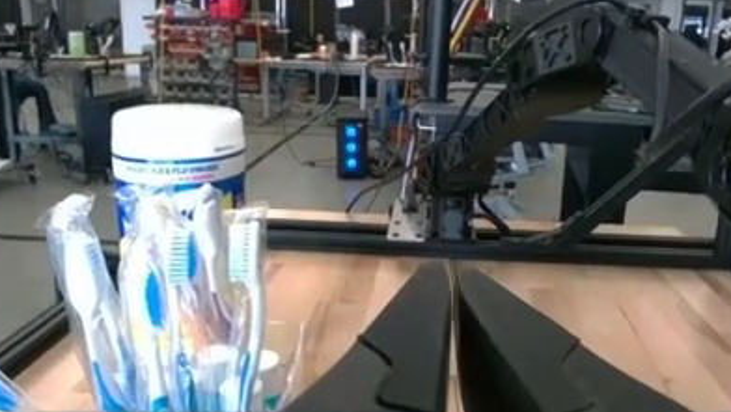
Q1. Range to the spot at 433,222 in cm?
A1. 79.0

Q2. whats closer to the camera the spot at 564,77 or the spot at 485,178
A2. spot at 564,77

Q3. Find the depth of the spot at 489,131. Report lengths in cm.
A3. 63.6

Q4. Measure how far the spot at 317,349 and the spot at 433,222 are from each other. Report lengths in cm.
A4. 29.1

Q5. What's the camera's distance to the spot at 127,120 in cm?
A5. 49.1

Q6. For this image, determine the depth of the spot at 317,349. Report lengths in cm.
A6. 55.5

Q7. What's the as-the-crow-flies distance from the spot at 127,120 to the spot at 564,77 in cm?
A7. 34.8

